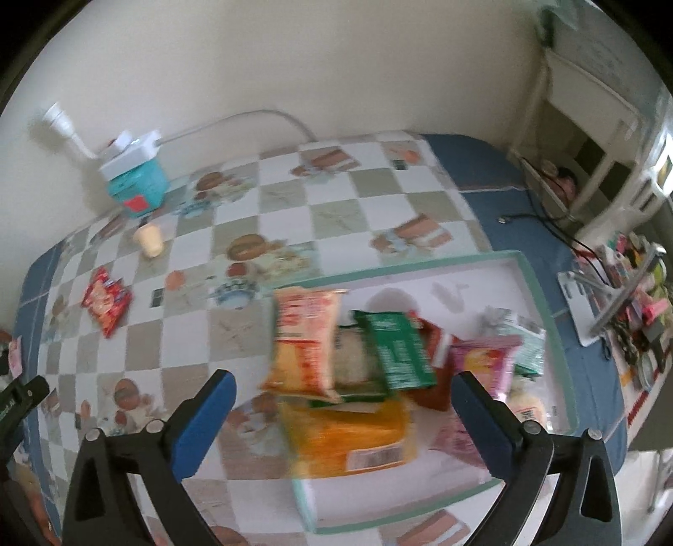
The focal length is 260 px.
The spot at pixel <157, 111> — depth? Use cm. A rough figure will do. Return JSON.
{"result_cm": 24}
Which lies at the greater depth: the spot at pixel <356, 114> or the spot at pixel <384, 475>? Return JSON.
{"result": "spot at pixel <356, 114>"}
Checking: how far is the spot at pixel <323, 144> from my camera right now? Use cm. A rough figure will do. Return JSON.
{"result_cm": 38}
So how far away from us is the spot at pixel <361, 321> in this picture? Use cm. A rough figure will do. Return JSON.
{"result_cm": 21}
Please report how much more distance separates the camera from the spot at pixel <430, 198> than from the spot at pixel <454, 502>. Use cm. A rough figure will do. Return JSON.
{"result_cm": 16}
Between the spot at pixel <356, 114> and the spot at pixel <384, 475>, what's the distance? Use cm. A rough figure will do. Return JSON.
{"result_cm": 50}
